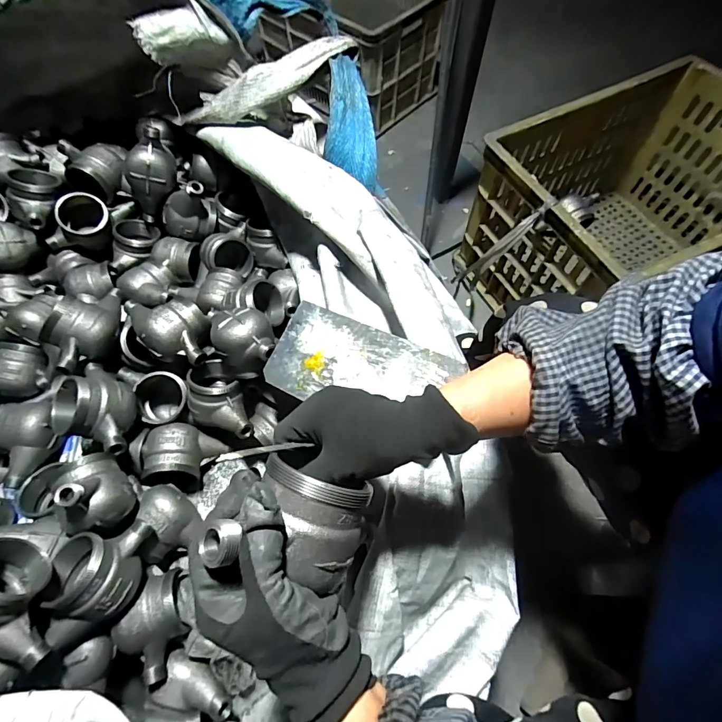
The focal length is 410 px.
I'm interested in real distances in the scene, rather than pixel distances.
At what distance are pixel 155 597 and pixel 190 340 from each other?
33.6 cm

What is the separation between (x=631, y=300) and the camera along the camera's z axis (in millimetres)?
294

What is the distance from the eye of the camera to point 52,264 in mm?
747

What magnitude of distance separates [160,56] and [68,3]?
0.207 metres

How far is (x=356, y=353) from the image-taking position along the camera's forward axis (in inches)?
19.79

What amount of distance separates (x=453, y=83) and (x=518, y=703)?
3.526ft

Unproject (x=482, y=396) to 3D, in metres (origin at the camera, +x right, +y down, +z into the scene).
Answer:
(0.090, 0.026, 0.304)

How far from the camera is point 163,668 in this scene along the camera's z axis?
49.9 cm

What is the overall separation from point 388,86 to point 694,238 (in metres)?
0.835

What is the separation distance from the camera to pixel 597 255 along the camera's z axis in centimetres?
59.8

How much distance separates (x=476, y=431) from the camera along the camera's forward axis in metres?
0.298

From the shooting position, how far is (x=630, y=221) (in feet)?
3.318

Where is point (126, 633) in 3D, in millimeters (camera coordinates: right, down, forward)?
(-277, 322, 483)

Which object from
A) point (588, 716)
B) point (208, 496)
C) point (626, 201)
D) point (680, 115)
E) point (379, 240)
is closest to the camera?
point (588, 716)

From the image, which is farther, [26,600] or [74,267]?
[74,267]

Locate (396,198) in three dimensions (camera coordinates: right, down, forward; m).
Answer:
(0.093, -0.425, 1.072)

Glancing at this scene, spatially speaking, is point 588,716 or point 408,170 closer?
point 588,716

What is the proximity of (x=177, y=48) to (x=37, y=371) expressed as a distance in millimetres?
571

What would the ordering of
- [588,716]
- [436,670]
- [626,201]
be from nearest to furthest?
[588,716] < [436,670] < [626,201]

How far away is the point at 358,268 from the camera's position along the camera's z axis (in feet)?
1.925

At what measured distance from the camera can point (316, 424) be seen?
0.305 meters

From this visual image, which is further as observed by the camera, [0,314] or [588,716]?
[0,314]

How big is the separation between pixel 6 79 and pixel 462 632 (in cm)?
121.4
